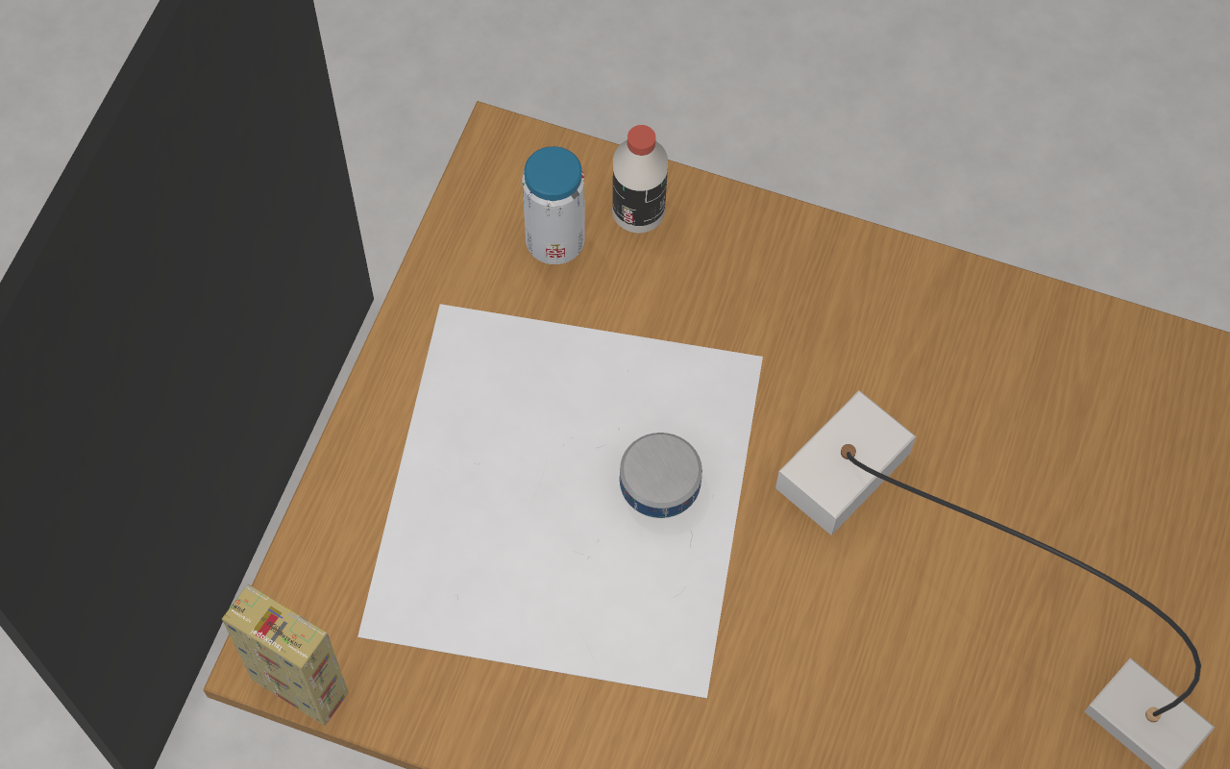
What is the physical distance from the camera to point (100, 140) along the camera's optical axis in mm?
1841

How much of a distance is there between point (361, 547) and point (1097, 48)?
160.0 centimetres

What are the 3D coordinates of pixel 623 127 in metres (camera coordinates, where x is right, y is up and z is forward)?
(0.012, 0.388, 3.024)

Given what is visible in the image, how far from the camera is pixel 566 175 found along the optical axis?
2.085 m

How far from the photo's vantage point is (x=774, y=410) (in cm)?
213.2

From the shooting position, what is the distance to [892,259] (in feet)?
7.270

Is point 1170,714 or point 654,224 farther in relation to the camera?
point 654,224

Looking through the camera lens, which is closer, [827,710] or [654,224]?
[827,710]

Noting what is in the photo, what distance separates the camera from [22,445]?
1.880 metres

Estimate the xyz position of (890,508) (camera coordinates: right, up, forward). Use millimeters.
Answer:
(286, -128, 2085)

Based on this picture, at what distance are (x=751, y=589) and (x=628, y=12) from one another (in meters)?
1.337

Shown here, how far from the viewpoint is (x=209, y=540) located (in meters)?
2.510

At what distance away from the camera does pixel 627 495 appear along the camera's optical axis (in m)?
2.065

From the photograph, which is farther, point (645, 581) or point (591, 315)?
point (591, 315)

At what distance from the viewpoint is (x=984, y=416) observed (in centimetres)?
213.2

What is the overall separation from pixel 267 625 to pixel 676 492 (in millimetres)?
452

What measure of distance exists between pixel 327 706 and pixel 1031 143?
1558 millimetres

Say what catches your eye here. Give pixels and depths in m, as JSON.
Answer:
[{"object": "jar", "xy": [553, 205], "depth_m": 2.091}, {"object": "bottle", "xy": [639, 181], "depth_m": 2.133}]
